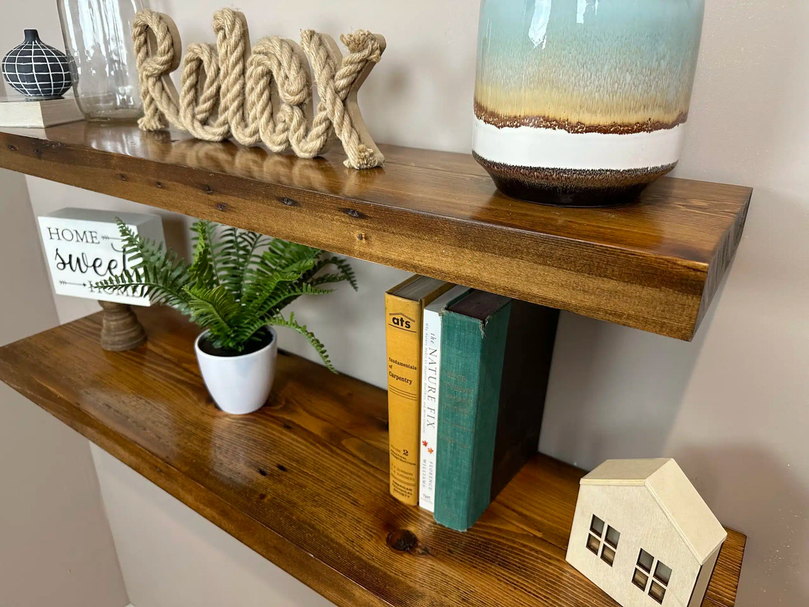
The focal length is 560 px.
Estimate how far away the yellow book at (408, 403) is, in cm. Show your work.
Edge pixels: (428, 277), (392, 496)
True size ≈ 22.5 cm
Apparent size = sqrt((428 - 392)^2 + (496 - 277)^2) = 222 px
Distance from the camera = focal length * true size / apparent size = 560 * 22.5 / 222 = 56.8 cm
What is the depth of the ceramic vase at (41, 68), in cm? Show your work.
Edge pixels: (10, 50), (63, 95)
True size ≈ 9.8 cm
Apparent size = sqrt((63 - 10)^2 + (95 - 50)^2) = 70 px
Distance from the camera = focal length * true size / apparent size = 560 * 9.8 / 70 = 78.4 cm
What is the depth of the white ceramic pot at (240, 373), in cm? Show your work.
Edge pixels: (273, 329), (222, 411)
True size ≈ 12.8 cm
Apparent size = sqrt((273 - 222)^2 + (411 - 329)^2) = 97 px
Distance from the camera = focal length * true size / apparent size = 560 * 12.8 / 97 = 73.9 cm
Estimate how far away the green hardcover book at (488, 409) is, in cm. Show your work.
Edge pixels: (502, 296), (464, 530)
True size ≈ 23.3 cm
Apparent size = sqrt((502 - 464)^2 + (530 - 296)^2) = 237 px
Distance from the camera = focal length * true size / apparent size = 560 * 23.3 / 237 = 55.1 cm
